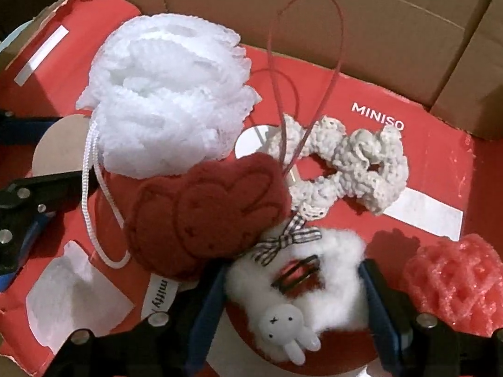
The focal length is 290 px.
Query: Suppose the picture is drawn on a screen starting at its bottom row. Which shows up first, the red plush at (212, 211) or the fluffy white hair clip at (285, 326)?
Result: The fluffy white hair clip
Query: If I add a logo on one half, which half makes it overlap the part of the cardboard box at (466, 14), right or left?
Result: Right
